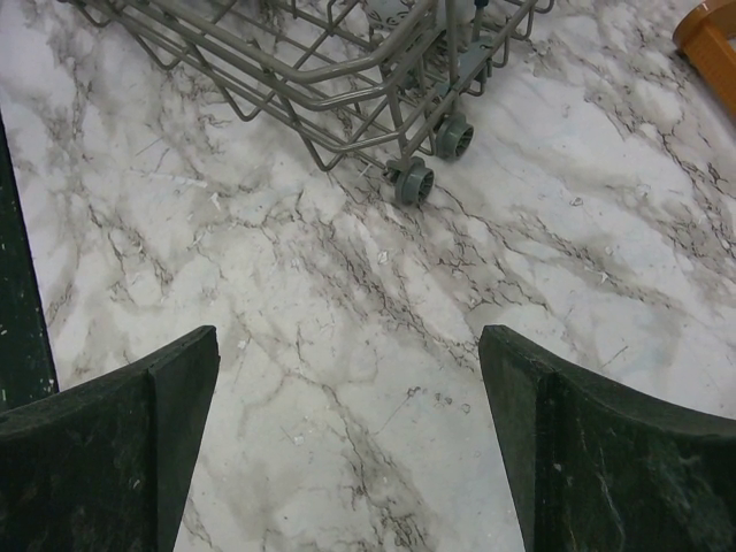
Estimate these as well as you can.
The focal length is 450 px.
nearer the camera? the spot at pixel 137,81 or the spot at pixel 411,390 the spot at pixel 411,390
I need the actual distance from the spot at pixel 619,213 to the spot at pixel 550,446, not the on-screen one. Use cm. roughly 27.1 centimetres
which of the spot at pixel 550,446 and the spot at pixel 227,497 does the camera see from farther away the spot at pixel 227,497
Can you tell how far the spot at pixel 420,536 is from the camera (cm)? roughly 27.5 centimetres
